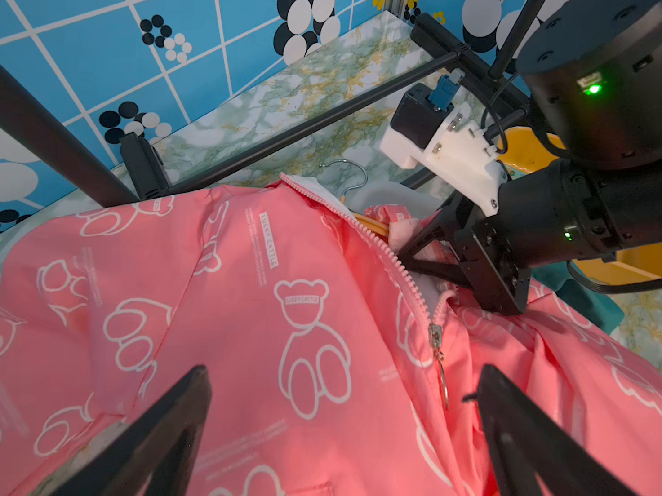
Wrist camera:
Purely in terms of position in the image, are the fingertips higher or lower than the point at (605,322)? lower
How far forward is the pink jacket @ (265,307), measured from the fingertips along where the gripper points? around 3.2 in
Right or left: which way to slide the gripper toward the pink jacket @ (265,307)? left
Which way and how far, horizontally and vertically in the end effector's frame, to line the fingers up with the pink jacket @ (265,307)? left by 1.8 in / down by 1.9 in
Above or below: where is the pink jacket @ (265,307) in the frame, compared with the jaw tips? above
